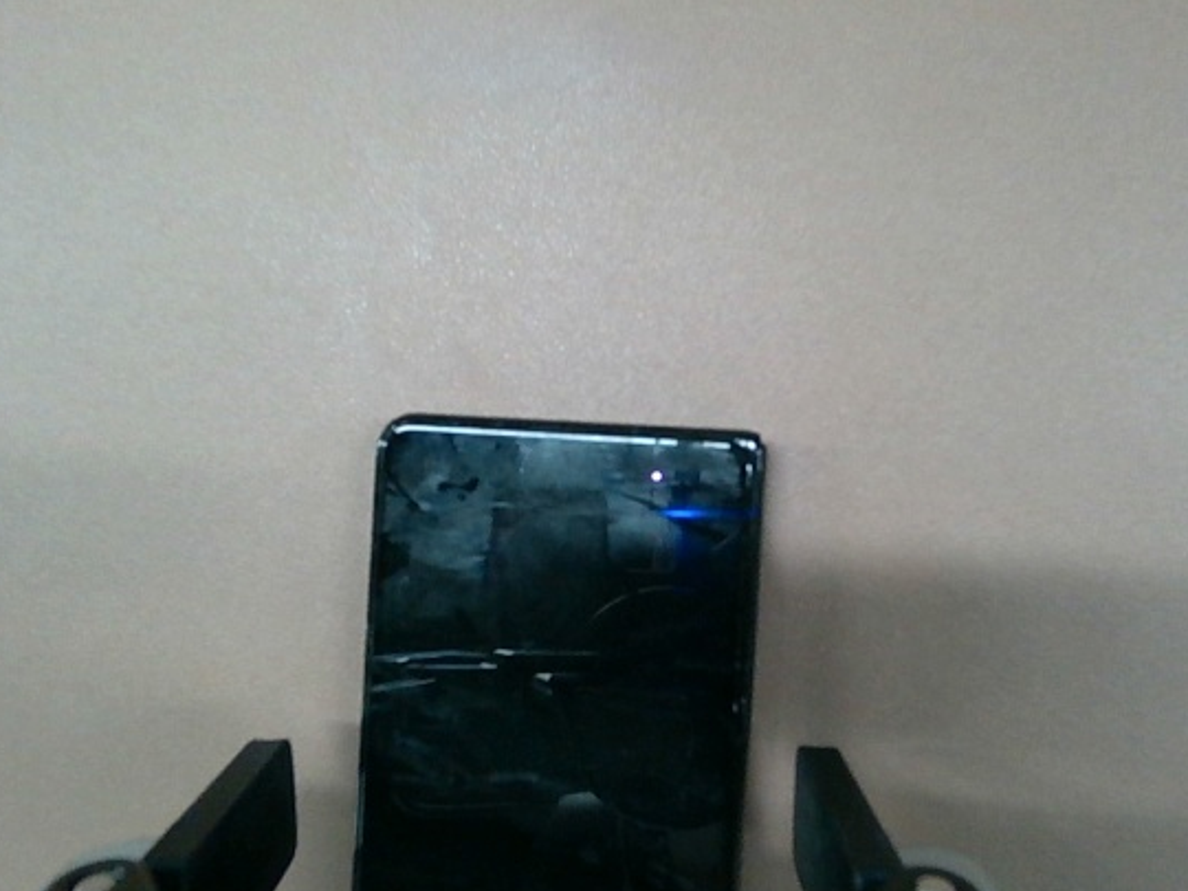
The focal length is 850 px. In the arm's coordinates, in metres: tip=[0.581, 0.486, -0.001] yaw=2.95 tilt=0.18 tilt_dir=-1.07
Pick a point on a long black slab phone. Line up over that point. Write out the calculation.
Long black slab phone: pixel (553, 696)
Spot straight below the gripper: (552, 766)
Error right in the image ≈ 0.002 m
Error up in the image ≈ 0.016 m
Image right, in the arm's axes = (cos(yaw), sin(yaw)) = (cos(2.95), sin(2.95)) = (-0.982, 0.190)
Image up, in the arm's axes = (-sin(yaw), cos(yaw)) = (-0.190, -0.982)
Move = error right * image right + error up * image up = 0.002 * (-0.982, 0.190) + 0.016 * (-0.190, -0.982) = (-0.005, -0.015) m
Goal = tip + move = (0.581, 0.486) + (-0.005, -0.015) = (0.576, 0.471) m
Length of the move = sqrt((-0.005)^2 + (-0.015)^2) = 0.016 m
Already lined up (within 0.02 m)? 0.016 < 0.02, so yes
